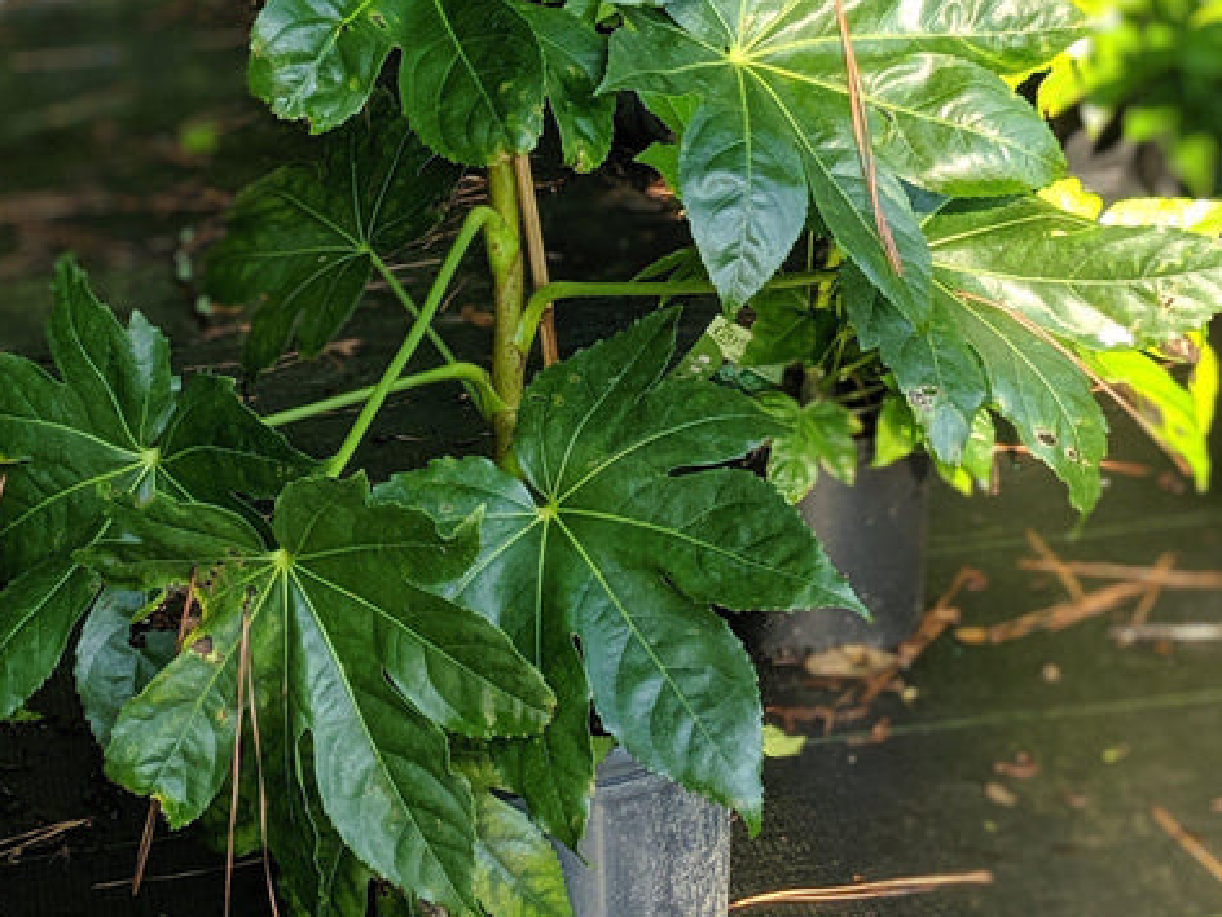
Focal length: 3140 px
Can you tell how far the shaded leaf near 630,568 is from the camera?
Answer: 1.5 m
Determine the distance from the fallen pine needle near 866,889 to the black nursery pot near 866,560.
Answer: 0.4 m
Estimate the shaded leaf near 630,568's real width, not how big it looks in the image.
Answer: 0.2 m
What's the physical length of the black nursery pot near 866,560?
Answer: 0.2 m
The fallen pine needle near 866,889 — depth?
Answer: 1.9 m
